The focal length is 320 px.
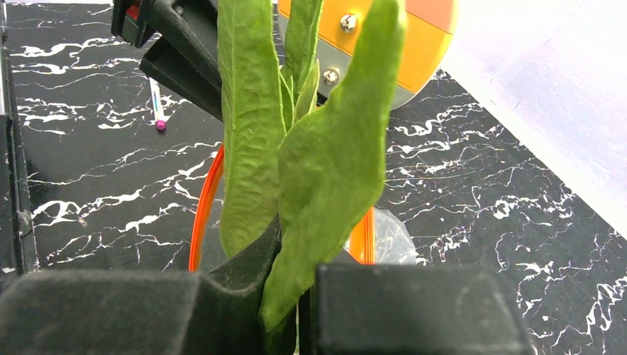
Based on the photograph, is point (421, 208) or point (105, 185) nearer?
point (105, 185)

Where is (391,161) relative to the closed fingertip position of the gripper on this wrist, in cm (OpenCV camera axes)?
(11.8, -4.4, 30.6)

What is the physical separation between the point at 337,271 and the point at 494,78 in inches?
28.19

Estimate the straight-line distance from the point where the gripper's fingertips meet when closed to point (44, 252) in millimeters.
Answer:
260

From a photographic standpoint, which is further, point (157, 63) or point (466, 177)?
point (466, 177)

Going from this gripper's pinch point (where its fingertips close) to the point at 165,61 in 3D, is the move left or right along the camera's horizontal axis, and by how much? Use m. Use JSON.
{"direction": "left", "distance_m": 0.082}

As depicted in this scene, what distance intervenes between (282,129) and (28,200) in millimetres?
313

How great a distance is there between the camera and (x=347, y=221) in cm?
6.6

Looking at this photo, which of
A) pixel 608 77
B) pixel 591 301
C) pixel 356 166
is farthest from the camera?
pixel 608 77

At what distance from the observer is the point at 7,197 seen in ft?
0.96

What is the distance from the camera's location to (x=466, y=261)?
384mm

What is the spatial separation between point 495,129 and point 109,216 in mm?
611

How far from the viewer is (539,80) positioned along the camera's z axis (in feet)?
1.83

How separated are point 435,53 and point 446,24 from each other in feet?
0.10

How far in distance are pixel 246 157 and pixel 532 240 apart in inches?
17.99

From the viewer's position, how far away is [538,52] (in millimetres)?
551

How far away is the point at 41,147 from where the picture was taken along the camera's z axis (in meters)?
0.33

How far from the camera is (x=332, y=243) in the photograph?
0.219 feet

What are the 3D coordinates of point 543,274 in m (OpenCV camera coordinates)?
(0.291, 0.119, 0.403)

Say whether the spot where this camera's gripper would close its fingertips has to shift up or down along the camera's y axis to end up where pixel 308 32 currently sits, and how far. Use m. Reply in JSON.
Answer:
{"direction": "up", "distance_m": 0.070}

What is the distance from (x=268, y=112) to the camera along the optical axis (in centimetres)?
12.0

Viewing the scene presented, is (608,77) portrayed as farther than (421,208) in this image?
Yes

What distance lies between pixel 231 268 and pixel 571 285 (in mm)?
489

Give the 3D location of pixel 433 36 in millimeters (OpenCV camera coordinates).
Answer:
(131, -158, 349)

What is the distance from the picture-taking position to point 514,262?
0.40m

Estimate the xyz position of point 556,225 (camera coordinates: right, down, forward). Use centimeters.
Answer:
(35.6, 6.5, 46.6)

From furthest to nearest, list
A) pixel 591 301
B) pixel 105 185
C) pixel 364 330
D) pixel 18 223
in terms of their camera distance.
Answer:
pixel 591 301 > pixel 105 185 > pixel 18 223 > pixel 364 330
